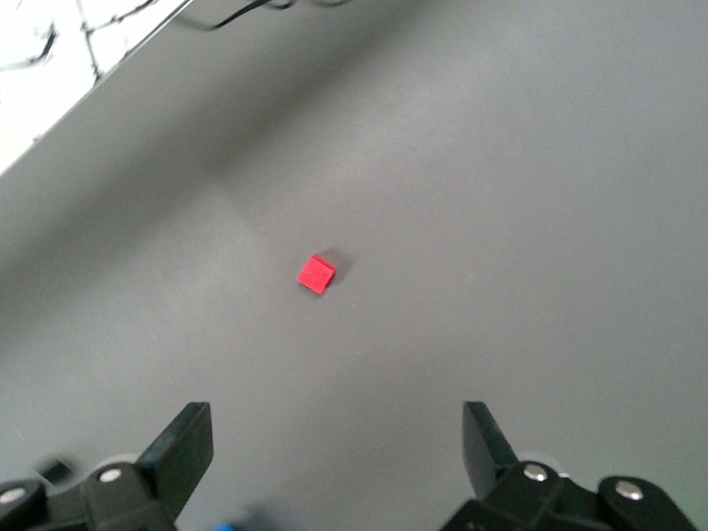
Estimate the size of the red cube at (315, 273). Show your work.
Physical span ≈ 4.0 cm
Endpoints: (308, 286), (324, 261)
Span in the image = √((324 − 308)² + (286 − 261)²) = 30 px
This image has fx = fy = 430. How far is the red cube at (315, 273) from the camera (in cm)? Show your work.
Depth = focal length × physical span / span in the image = 430 × 4.0 / 30 = 57.3 cm
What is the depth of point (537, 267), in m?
0.578
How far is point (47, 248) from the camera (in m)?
0.603
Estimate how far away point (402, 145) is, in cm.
56.5
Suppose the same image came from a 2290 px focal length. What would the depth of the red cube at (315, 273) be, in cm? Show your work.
Depth = focal length × physical span / span in the image = 2290 × 4.0 / 30 = 305.3 cm
